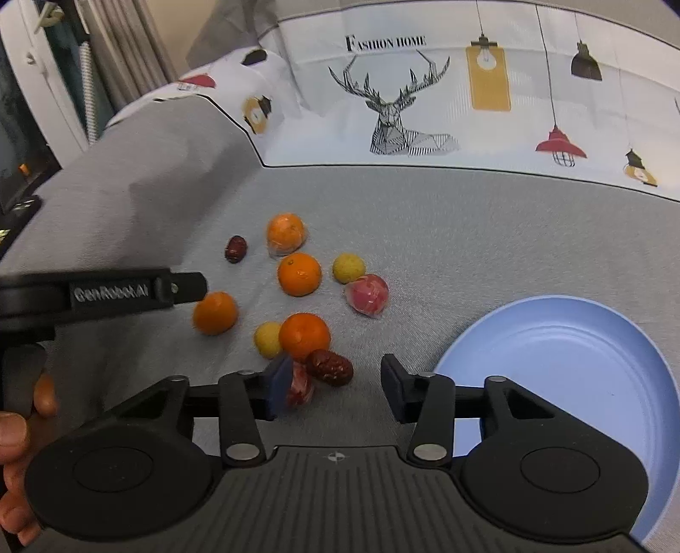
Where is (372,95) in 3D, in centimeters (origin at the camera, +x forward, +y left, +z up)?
(43.5, -5.5, 29.9)

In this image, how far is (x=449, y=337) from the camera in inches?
8.64

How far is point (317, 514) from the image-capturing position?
0.042 meters

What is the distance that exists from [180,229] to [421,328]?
10.71 inches

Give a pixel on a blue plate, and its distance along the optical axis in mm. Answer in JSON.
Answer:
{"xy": [565, 357], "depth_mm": 177}

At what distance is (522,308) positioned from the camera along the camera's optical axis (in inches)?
7.47

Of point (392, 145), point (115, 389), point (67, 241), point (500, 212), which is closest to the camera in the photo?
point (67, 241)

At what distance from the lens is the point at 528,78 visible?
32.6 centimetres

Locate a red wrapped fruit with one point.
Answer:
(300,387)

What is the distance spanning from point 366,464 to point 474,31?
53.3cm

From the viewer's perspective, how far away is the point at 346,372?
0.209 m

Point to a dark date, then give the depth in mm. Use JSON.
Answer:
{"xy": [330, 367], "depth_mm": 206}

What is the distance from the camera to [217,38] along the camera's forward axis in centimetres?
50.3

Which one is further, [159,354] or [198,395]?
[159,354]

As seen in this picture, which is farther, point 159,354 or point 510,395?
point 159,354

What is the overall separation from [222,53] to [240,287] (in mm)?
582

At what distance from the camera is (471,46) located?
34.1 centimetres

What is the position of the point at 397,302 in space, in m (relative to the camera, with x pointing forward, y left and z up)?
(0.252, -0.048, -0.013)

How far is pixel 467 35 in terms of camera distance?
335 millimetres

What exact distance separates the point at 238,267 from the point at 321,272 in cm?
10.0
